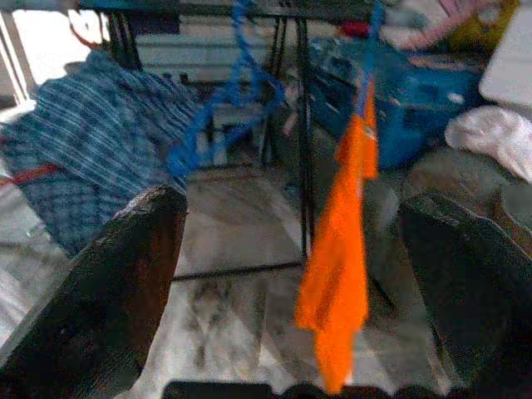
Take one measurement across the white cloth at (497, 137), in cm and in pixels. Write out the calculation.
Real size ≈ 9.1 cm
Edge pixels: (489, 155), (510, 110)
Apparent size = √((510 - 489)² + (155 - 110)²) = 50 px
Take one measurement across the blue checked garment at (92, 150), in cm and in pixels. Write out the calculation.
Real size ≈ 28.0 cm
Edge pixels: (24, 193), (188, 91)
Apparent size = √((188 - 24)² + (193 - 91)²) = 193 px
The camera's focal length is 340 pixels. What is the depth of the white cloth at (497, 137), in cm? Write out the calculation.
Distance from the camera = focal length × real size / apparent size = 340 × 9.1 / 50 = 61.9 cm
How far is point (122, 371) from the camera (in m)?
0.068
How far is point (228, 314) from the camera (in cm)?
92.9
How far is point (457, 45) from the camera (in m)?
0.880
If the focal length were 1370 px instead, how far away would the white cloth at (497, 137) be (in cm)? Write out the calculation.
Distance from the camera = focal length × real size / apparent size = 1370 × 9.1 / 50 = 249.3 cm
